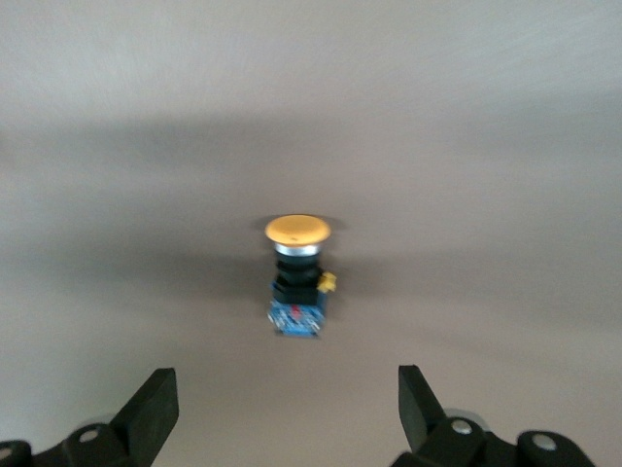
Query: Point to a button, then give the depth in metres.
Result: 295,278, 0.254 meters
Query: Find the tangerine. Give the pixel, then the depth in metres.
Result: I don't see the tangerine anywhere in the frame.
